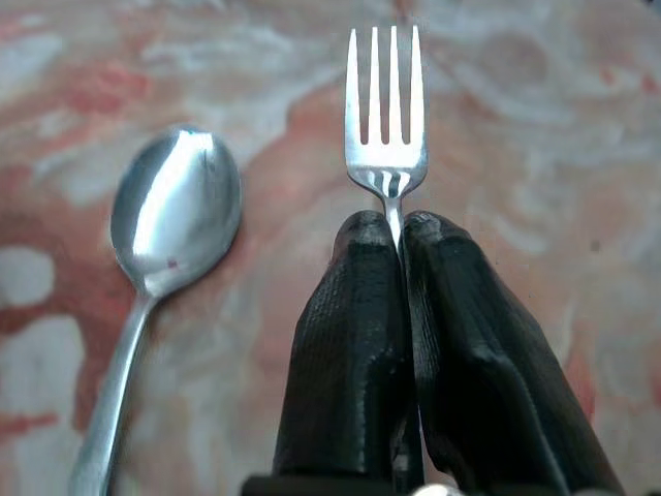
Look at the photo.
the spot at (x=88, y=274) depth from viewpoint - 131 mm
the spot at (x=218, y=474) depth value - 99 mm
distance camera to the spot at (x=522, y=251) - 149 mm
the spot at (x=400, y=146) to the spot at (x=107, y=374) dist - 106 mm
